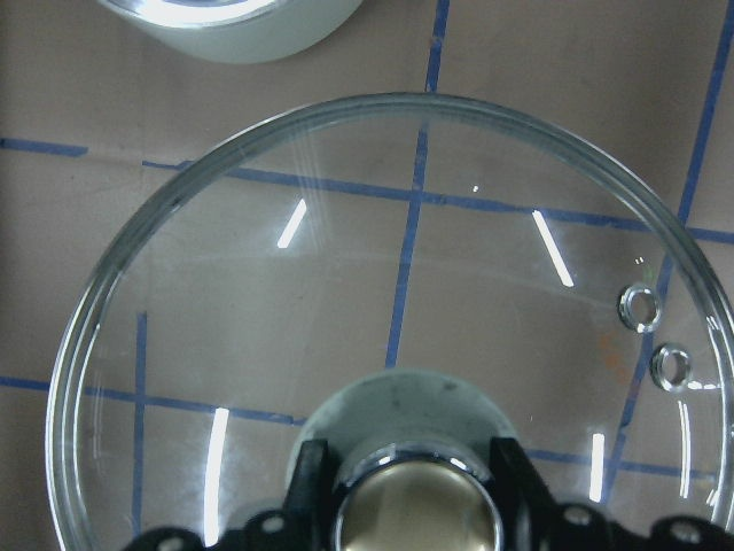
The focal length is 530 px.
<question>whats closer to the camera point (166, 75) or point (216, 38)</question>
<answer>Point (216, 38)</answer>
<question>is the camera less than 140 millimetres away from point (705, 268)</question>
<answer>No</answer>
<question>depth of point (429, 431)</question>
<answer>142 millimetres</answer>
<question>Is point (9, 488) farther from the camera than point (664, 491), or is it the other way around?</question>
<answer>Point (9, 488)</answer>
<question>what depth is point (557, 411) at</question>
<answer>503 millimetres</answer>
